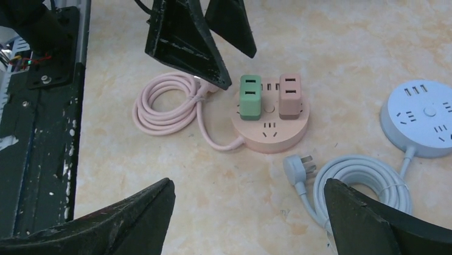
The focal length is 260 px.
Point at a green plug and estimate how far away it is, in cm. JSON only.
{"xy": [249, 109], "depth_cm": 32.4}
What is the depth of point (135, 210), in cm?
10.1
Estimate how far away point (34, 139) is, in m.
0.390
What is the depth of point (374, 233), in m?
0.090
